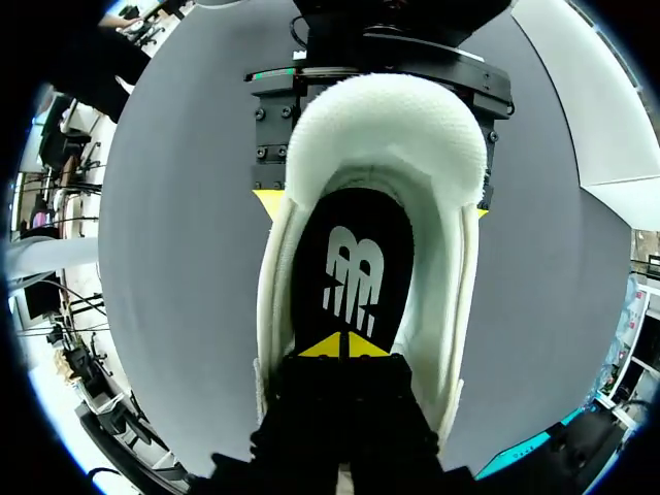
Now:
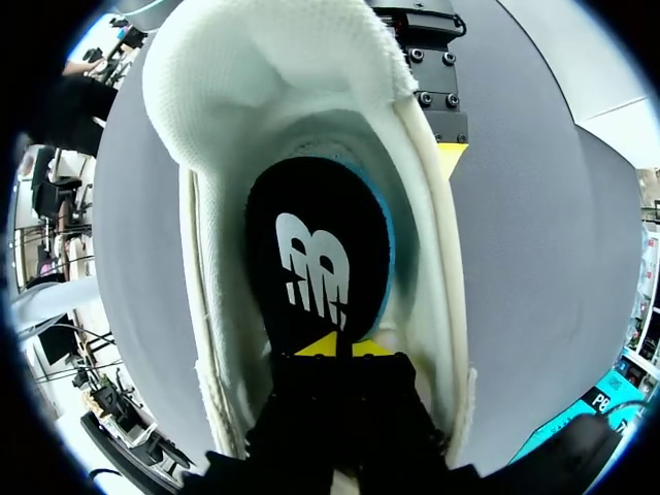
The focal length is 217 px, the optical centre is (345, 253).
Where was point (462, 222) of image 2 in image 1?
hidden
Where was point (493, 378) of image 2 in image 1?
[467, 397]
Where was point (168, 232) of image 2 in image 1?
[192, 221]
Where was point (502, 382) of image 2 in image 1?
[475, 401]
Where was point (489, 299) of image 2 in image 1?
[474, 330]
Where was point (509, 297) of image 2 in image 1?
[492, 330]
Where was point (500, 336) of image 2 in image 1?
[479, 362]
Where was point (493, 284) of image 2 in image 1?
[480, 318]
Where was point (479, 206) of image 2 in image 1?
[481, 253]
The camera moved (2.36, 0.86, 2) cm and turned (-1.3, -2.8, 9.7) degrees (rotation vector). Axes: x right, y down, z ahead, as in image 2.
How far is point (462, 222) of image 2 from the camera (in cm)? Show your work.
Same point in image 1: hidden, so can't triangulate
Estimated depth ≈ 12.1 cm
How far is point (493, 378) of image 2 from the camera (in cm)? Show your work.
Same point in image 1: (467, 397)
Lens distortion: too large to triangulate
Estimated depth ≈ 13.2 cm
